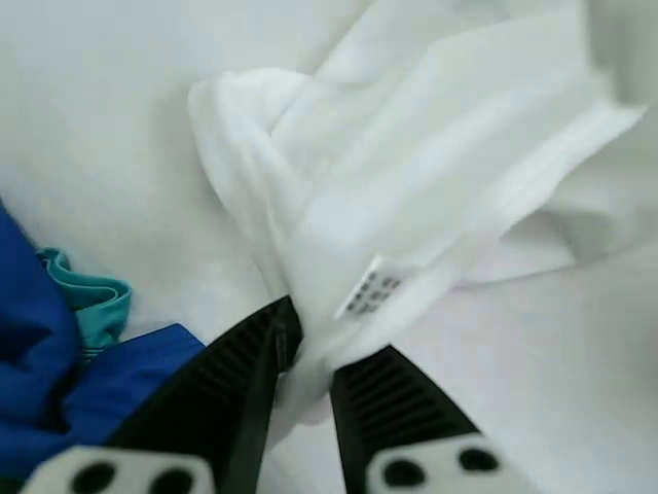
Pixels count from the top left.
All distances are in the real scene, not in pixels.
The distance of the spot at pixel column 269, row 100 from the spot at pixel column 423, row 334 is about 126 mm.
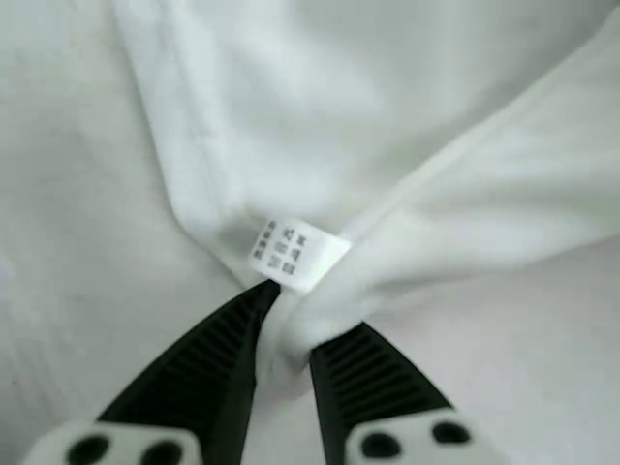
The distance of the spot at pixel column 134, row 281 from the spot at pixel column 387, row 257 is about 80 mm.
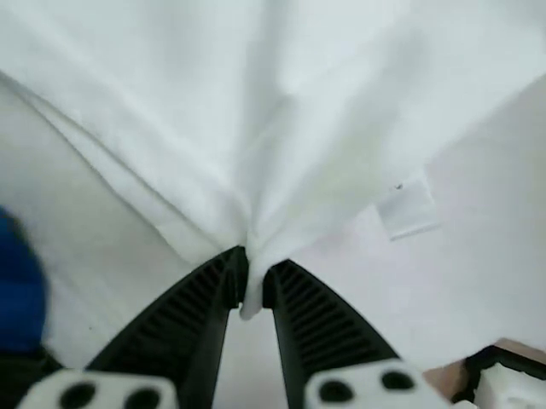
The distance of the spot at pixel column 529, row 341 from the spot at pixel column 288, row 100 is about 162 mm.
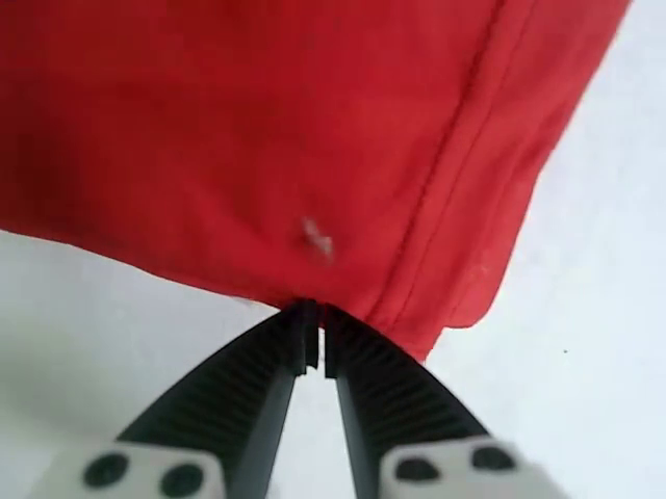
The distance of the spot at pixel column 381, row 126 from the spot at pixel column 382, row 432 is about 84 mm.
